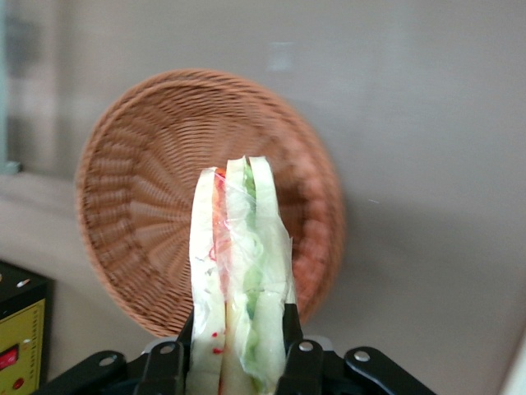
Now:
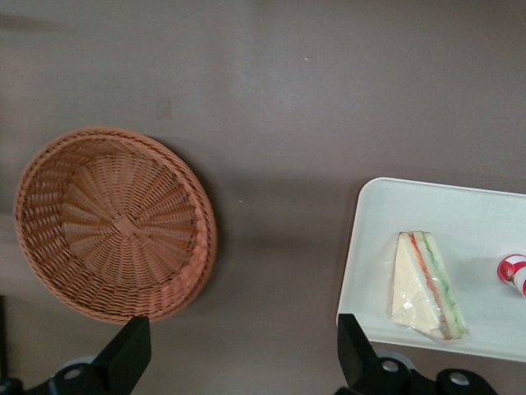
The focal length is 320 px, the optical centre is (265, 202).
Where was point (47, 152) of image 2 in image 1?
[124, 103]
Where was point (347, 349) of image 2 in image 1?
on the gripper
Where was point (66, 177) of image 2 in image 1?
[143, 141]
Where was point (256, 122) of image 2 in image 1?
[419, 83]
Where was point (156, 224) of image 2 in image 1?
hidden
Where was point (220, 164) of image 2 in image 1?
[353, 143]
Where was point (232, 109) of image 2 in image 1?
[384, 63]
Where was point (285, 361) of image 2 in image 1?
out of view
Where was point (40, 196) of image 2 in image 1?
[109, 161]
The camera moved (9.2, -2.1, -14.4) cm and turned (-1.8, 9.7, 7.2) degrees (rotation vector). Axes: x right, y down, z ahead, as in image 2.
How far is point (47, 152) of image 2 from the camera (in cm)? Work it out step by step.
Match in image 1: (124, 103)
Lens distortion: small
Corrected for the turn = (124, 103) rotated by (1.8, -9.7, -7.2) degrees = (38, 105)
Disparity in y = 105 − 152 = -47 px
Pixels from centre = 105 − 202 = -97 px
Depth = (focal length × move down − pixels from centre × move ahead) / disparity = (320 × (-2.1) − (-97) × (-14.4)) / (-47) = (-672 − 1396.8) / (-47) = -2068.8 / (-47) = 44.0 cm
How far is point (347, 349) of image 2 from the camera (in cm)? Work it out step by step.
Match in image 1: it moves with the camera, so can't triangulate
Depth by eye ≈ 12.9 cm
